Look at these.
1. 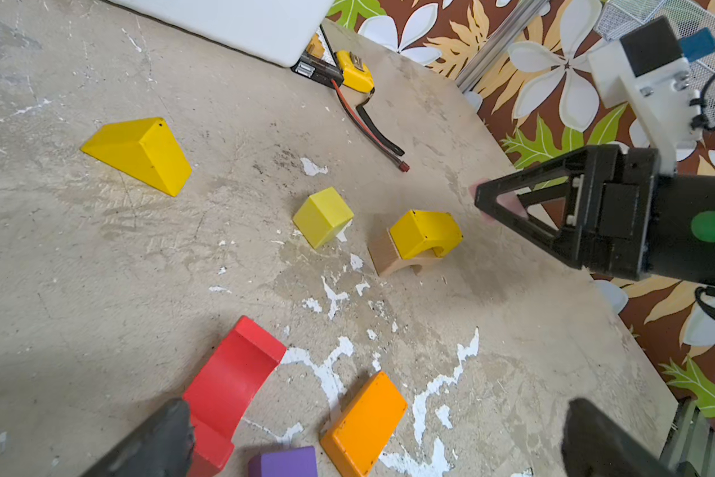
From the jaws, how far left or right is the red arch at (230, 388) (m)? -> 0.073 metres left
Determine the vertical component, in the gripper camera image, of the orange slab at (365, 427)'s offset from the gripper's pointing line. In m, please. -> 0.122 metres down
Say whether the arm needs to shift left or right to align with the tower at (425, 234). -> Right
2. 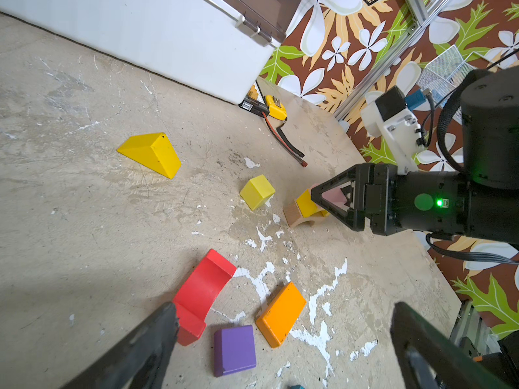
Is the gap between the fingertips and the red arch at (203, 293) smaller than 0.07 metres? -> Nope
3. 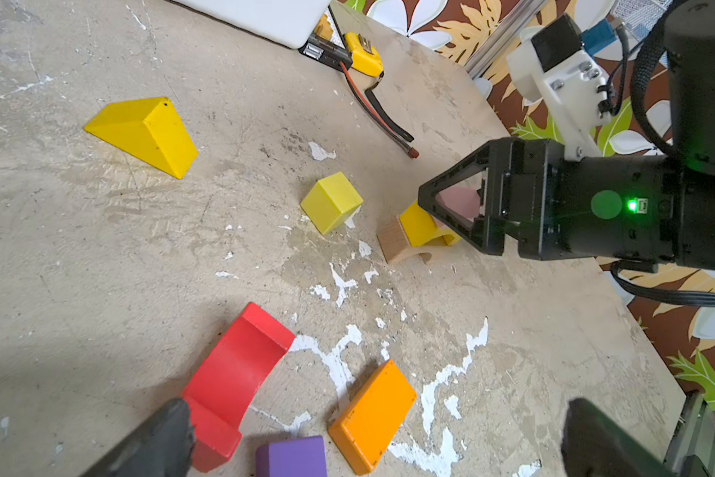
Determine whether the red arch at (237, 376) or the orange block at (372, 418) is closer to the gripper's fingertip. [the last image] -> The red arch
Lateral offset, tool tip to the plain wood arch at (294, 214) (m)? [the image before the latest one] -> 0.018 metres right
